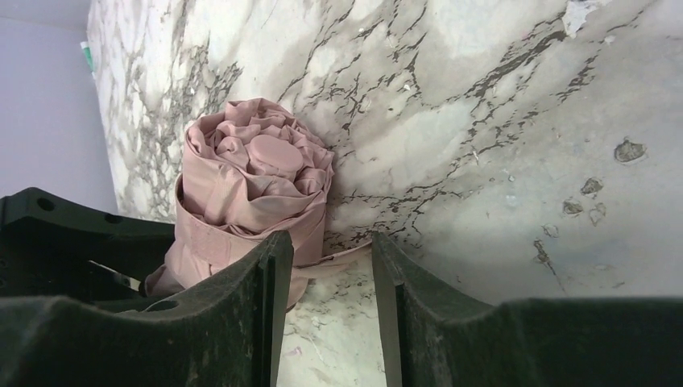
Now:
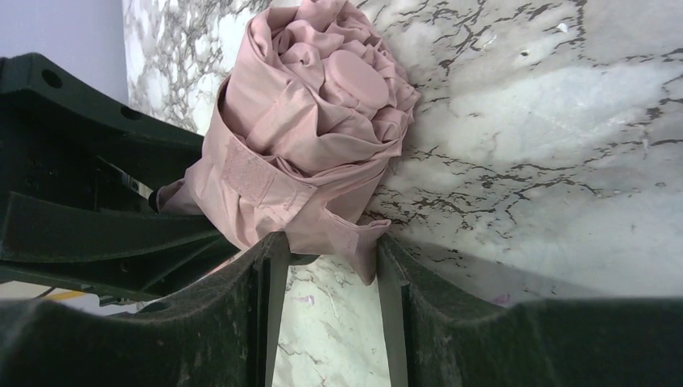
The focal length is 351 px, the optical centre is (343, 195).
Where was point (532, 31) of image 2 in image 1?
[391, 92]
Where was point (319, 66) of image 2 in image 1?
[243, 150]
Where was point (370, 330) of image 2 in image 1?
[349, 362]
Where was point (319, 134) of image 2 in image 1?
[250, 199]
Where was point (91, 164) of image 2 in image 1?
[84, 268]
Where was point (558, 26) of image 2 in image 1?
[404, 86]
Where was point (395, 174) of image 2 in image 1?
[334, 219]
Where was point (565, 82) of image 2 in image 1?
[419, 123]
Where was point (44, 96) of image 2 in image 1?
[41, 218]
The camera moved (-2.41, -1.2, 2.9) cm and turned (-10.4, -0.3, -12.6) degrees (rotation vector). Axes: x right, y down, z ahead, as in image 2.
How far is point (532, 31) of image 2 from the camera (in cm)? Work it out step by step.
Same point in image 1: (391, 92)
Lens distortion: small
Corrected for the turn = (391, 92) rotated by (10.4, 0.3, 12.6) degrees = (427, 33)
Shift in x = 427 - 532 = -105 px
Pixels from centre = 427 - 343 = 84 px
Depth = (focal length · move right - pixels from centre · move ahead) / shift = (351 · (-2.41) - 84 · 2.9) / (-105) = (-845.91 - 243.6) / (-105) = -1089.51 / (-105) = 10.4 cm
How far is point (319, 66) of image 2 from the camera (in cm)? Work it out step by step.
Same point in image 1: (243, 150)
Lens distortion: small
Corrected for the turn = (243, 150) rotated by (10.4, 0.3, 12.6) degrees = (260, 62)
Shift in x = 260 - 319 = -59 px
Pixels from centre = 260 - 343 = -83 px
Depth = (focal length · move right - pixels from centre · move ahead) / shift = (351 · (-2.41) - (-83) · 2.9) / (-59) = (-845.91 - (-240.7)) / (-59) = -605.21 / (-59) = 10.3 cm
